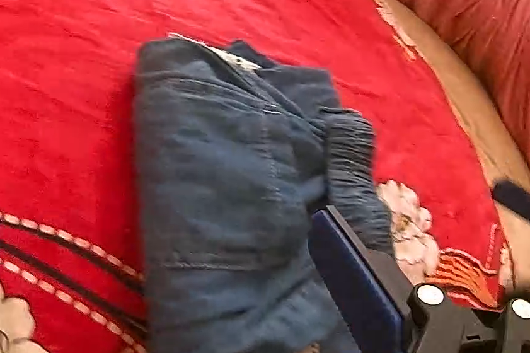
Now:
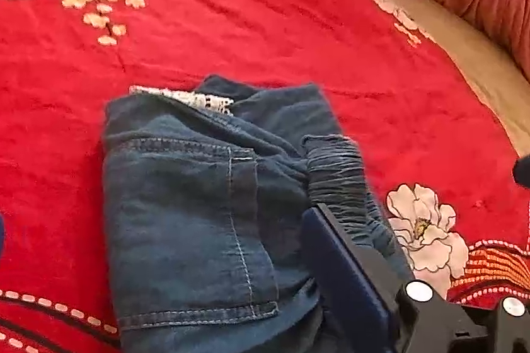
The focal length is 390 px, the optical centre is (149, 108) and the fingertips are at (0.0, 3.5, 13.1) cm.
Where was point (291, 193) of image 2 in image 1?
[314, 148]
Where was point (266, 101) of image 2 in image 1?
[285, 75]
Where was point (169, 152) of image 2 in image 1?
[207, 95]
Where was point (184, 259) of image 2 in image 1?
[222, 199]
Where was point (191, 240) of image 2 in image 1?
[229, 181]
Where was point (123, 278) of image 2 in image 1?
[157, 213]
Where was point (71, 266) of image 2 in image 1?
[94, 200]
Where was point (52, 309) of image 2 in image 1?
[72, 243]
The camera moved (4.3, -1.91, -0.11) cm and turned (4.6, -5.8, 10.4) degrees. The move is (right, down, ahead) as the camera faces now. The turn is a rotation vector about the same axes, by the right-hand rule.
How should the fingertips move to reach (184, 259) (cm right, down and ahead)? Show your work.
Match in image 1: (222, 199)
Lens distortion: small
With the camera's turn undone = (222, 199) rotated by (-4.6, 5.8, -10.4) degrees = (285, 216)
Disparity in x = 285 - 184 = 101 px
Pixels from centre = 285 - 149 = 136 px
Depth = (focal length * move right - pixels from centre * move ahead) / disparity = (390 * 4.3 - 136 * (-0.11)) / 101 = (1677 - (-14.96)) / 101 = 1691.96 / 101 = 16.8 cm
Right of the camera ≈ 1.6 cm
Down from the camera ≈ 6.9 cm
Offset = (right, down, depth) - fingertips = (1.6, 6.9, 16.8) - (0.0, 3.5, 13.1) = (1.6, 3.4, 3.7) cm
Between the fingers? no
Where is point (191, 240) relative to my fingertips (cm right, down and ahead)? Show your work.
Match in image 1: (229, 181)
Lens distortion: small
With the camera's turn undone = (229, 181) rotated by (-4.6, 5.8, -10.4) degrees = (288, 196)
Disparity in x = 288 - 191 = 97 px
Pixels from centre = 288 - 149 = 139 px
Depth = (focal length * move right - pixels from centre * move ahead) / disparity = (390 * 4.3 - 139 * (-0.11)) / 97 = (1677 - (-15.29)) / 97 = 1692.29 / 97 = 17.4 cm
Right of the camera ≈ 1.9 cm
Down from the camera ≈ 6.2 cm
Offset = (right, down, depth) - fingertips = (1.9, 6.2, 17.4) - (0.0, 3.5, 13.1) = (1.9, 2.7, 4.3) cm
Between the fingers? no
